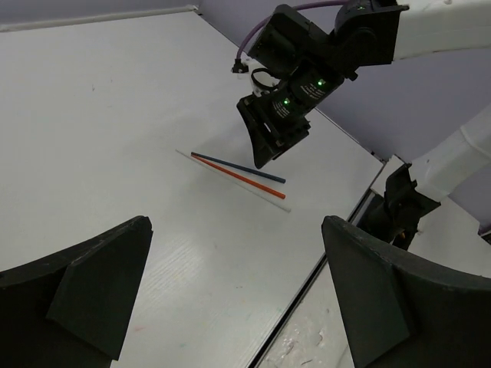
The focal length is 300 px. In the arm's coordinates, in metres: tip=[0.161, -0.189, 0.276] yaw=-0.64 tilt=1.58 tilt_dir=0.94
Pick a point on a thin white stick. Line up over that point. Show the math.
Thin white stick: pixel (275, 202)
Where the gripper would land: (160, 342)
Error right in the picture ≈ 0.159 m
Error up in the picture ≈ 0.243 m
Picture right, in the arm's axes = (cos(yaw), sin(yaw)) = (cos(-0.64), sin(-0.64)) = (0.802, -0.597)
Picture up, in the arm's axes = (-sin(yaw), cos(yaw)) = (0.597, 0.802)
Move = error right × picture right + error up × picture up = 0.159 × (0.802, -0.597) + 0.243 × (0.597, 0.802) = (0.273, 0.100) m
Goal = tip + move = (0.161, -0.189) + (0.273, 0.100) = (0.434, -0.089) m
Length of the move = √(0.273² + 0.100²) = 0.291 m
Lined up before the move (within 0.02 m)? 0.291 ≥ 0.02, so no
